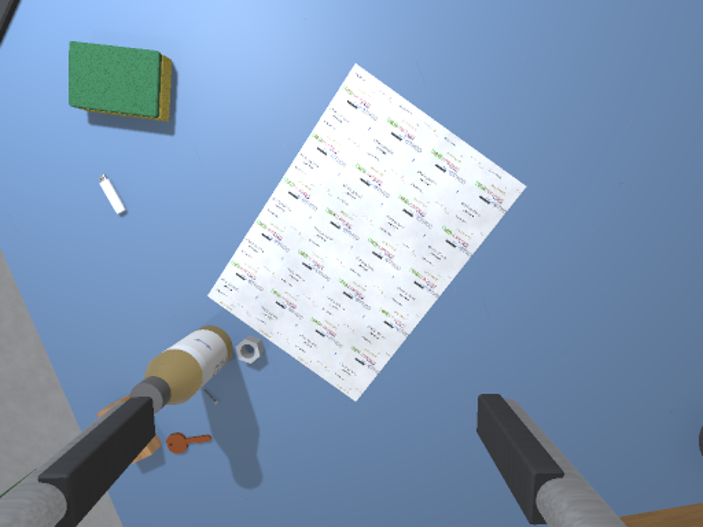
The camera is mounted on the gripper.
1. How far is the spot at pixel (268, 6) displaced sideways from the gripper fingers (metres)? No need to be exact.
The arm's lateral step to align the jaws with the spot at pixel (268, 6) is 0.07 metres to the left.
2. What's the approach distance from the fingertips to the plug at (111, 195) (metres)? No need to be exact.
Only counting the approach direction, the plug at (111, 195) is forward of the fingertip plane by 0.33 metres.
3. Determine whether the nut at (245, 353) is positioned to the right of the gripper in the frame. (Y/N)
N.
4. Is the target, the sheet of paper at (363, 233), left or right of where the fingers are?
The sheet of paper at (363, 233) is positioned to the gripper's right.
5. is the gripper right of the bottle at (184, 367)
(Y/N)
Y.
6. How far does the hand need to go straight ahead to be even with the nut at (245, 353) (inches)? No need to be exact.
Projected onto the approach axis, the distance from the fingertips to the nut at (245, 353) comes to 12 inches.
